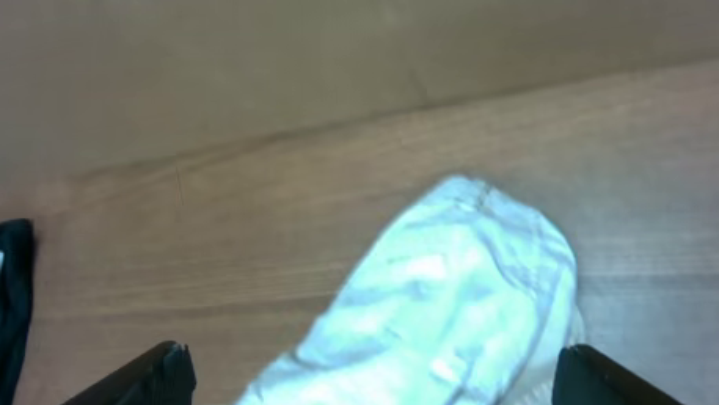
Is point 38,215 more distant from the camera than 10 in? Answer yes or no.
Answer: Yes
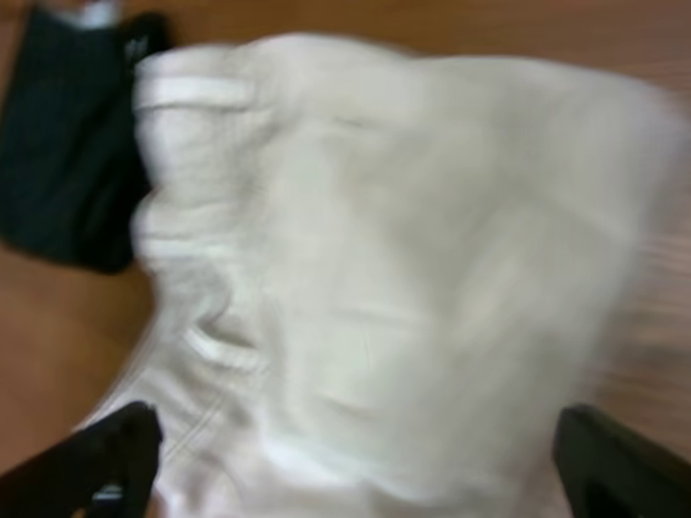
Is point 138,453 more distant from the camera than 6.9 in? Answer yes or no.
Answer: No
